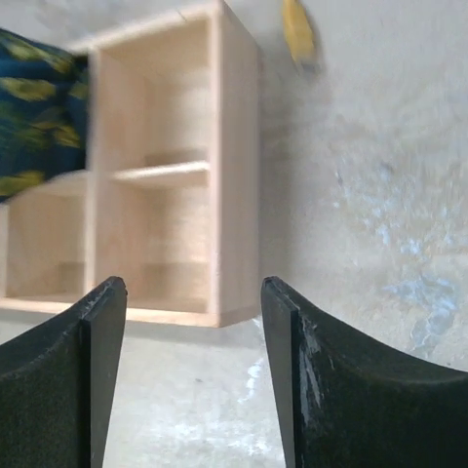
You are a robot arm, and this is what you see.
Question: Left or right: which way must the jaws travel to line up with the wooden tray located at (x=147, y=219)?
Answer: left

